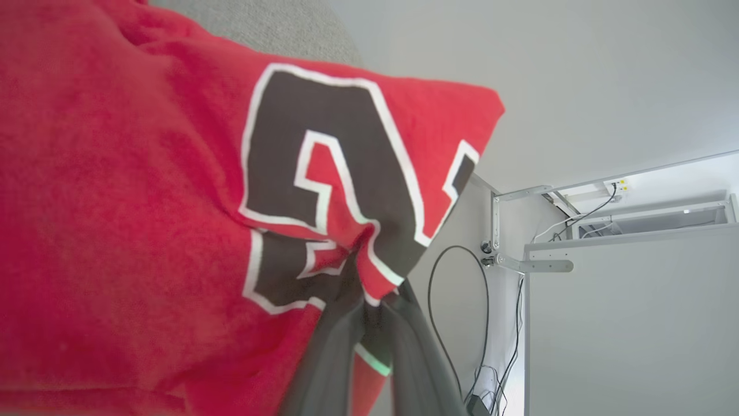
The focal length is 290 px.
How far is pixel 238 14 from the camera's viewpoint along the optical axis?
7.60 inches

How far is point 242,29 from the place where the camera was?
19.4 centimetres

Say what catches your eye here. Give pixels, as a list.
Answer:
- red jersey (144, 231)
